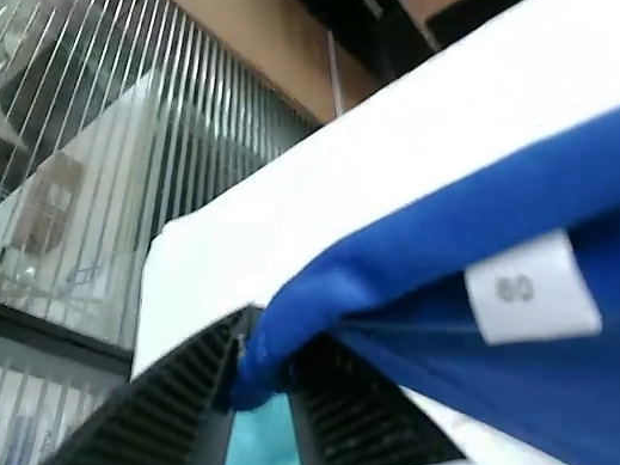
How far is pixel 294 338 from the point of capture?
0.354 ft

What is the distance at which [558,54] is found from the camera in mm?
437

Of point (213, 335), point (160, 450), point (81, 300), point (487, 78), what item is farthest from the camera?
point (81, 300)

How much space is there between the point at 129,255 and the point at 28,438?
10.88 inches

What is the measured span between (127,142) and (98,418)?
2.602ft

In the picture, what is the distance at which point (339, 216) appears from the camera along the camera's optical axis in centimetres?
49.4

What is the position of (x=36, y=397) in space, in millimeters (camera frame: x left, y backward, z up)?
(286, -556, -172)

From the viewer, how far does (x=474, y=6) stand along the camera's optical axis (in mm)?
1200

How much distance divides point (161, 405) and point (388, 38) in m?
1.581

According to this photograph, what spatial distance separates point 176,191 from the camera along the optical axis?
86.4 centimetres

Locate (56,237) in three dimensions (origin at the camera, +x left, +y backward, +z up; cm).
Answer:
(31.6, -66.5, -0.6)

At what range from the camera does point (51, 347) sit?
0.561 metres

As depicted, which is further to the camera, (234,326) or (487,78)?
(487,78)

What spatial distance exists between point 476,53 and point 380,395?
451 millimetres

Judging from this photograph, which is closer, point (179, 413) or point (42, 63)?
point (179, 413)

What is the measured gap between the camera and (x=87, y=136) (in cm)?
76.8

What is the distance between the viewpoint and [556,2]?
46.1cm

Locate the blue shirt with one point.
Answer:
(533, 349)
